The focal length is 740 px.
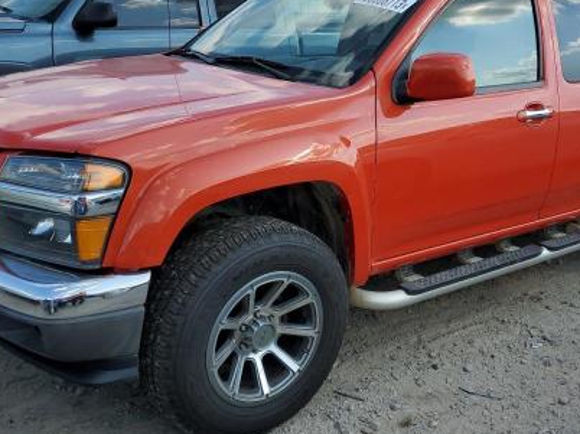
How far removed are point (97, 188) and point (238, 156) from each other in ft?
1.65

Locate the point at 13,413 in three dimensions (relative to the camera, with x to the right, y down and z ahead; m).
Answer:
(-1.11, 0.79, 3.13)

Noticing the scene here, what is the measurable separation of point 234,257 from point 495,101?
152 centimetres

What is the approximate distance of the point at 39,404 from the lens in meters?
3.19

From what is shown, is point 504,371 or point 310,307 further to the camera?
point 504,371

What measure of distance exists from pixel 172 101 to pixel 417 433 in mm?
1646

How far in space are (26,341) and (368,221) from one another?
137 cm

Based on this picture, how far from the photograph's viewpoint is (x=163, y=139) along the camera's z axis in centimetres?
256

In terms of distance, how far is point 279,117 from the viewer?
280cm

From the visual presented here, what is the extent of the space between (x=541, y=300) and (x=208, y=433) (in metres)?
2.31

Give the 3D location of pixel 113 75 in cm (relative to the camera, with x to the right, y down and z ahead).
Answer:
(-78, -63, 334)

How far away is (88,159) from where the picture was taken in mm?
2481

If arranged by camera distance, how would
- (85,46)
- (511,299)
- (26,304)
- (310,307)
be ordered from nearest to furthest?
(26,304)
(310,307)
(511,299)
(85,46)

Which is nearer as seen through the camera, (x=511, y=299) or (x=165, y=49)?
(x=511, y=299)

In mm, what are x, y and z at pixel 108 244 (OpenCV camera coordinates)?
(-589, 89, 2495)

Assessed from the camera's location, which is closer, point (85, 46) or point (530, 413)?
point (530, 413)

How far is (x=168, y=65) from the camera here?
142 inches

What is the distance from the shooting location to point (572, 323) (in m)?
3.98

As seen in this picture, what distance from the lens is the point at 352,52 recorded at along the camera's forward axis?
127 inches

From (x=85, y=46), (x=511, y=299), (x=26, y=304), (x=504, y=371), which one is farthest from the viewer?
(x=85, y=46)

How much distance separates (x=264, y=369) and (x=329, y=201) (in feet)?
2.41

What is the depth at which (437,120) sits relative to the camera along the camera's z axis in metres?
3.18

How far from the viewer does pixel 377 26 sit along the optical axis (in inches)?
128
